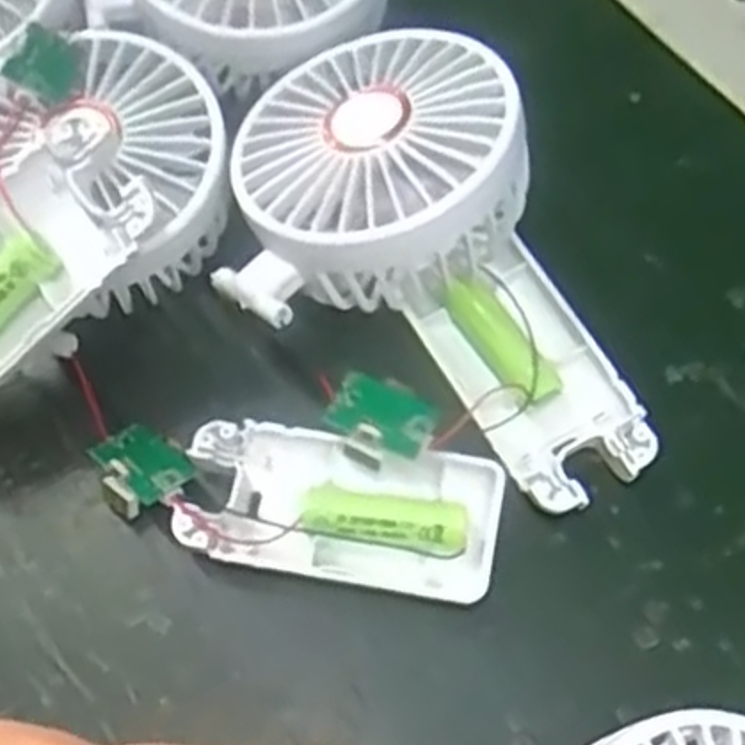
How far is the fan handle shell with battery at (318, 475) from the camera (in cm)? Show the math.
Endpoints: (172, 500), (494, 555)
Physical span ≈ 9.7 cm
Span in pixels = √((494 - 172)² + (555 - 500)²) = 327 px
Focal length ≈ 1150 px
Distance = focal length × physical span / span in pixels = 1150 × 9.7 / 327 = 34.1 cm
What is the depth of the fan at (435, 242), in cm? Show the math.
Endpoints: (358, 38), (547, 514)
Physical span ≈ 15.4 cm
Span in pixels = √((547 - 358)² + (514 - 38)²) = 512 px
Distance = focal length × physical span / span in pixels = 1150 × 15.4 / 512 = 34.6 cm
